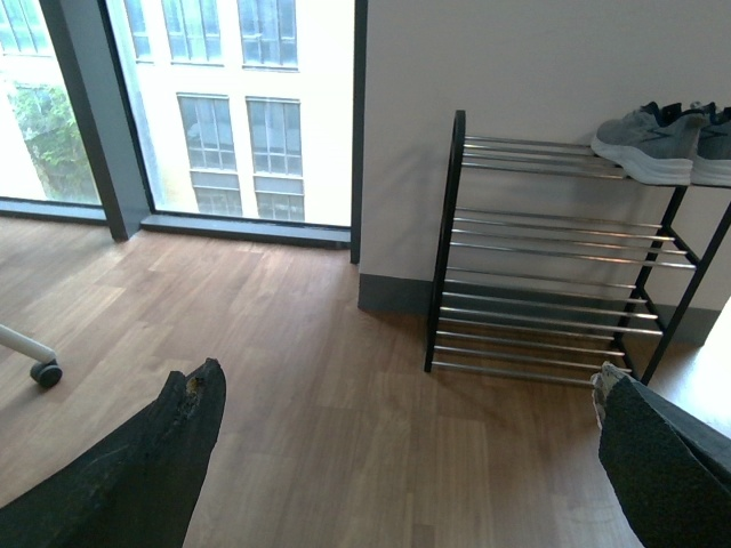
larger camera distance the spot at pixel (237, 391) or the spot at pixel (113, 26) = spot at pixel (113, 26)
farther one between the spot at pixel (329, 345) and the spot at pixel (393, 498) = spot at pixel (329, 345)
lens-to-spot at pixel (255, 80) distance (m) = 1.3
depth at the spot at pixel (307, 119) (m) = 1.4
